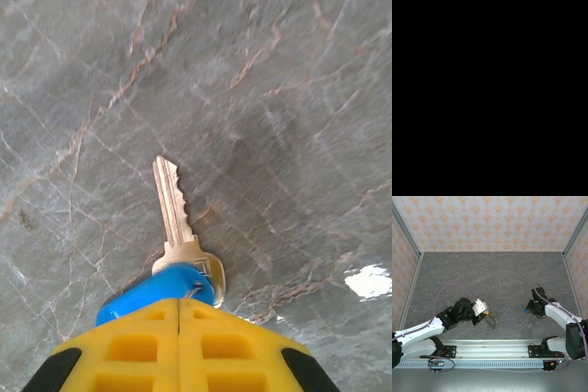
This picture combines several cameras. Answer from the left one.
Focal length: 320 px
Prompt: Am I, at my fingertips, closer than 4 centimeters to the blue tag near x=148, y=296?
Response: yep

